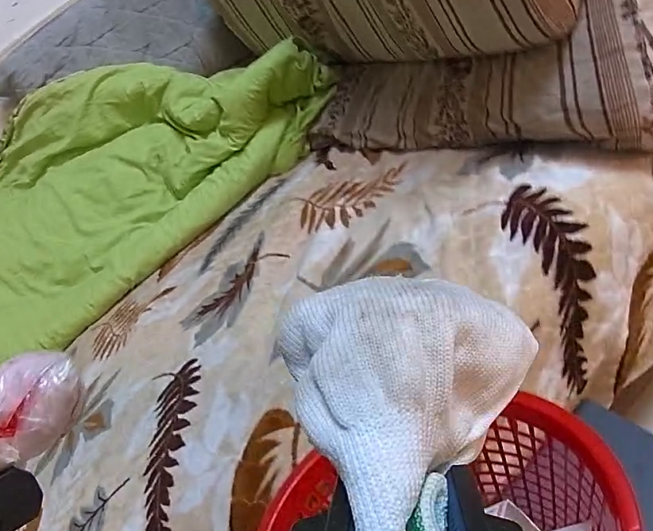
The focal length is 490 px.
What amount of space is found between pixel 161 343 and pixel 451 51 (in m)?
0.482

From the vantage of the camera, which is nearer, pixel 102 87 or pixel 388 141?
pixel 388 141

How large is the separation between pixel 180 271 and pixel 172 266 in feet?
0.133

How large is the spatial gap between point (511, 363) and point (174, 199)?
33.11 inches

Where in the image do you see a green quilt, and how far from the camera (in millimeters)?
(90,200), 844 millimeters

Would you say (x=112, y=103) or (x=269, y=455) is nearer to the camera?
(x=269, y=455)

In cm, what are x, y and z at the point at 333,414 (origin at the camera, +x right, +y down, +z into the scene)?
(0.1, 3.1, 9.9)

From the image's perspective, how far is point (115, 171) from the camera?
0.860 metres

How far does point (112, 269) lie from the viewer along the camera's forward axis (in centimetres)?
75.8

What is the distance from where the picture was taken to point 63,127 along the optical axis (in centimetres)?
87.9

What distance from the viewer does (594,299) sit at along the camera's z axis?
0.354 meters

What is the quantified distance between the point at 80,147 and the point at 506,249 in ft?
2.835

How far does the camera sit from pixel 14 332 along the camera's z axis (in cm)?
73.4

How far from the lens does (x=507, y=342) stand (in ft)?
0.360

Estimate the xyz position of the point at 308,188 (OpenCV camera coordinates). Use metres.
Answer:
(-0.026, -0.105, 0.664)

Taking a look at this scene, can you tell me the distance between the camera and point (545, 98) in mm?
421

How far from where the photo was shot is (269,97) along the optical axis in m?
0.789

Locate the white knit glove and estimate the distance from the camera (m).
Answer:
(407, 375), 0.101 m

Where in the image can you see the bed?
(328,248)

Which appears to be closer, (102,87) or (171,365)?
(171,365)

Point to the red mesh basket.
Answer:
[598, 502]
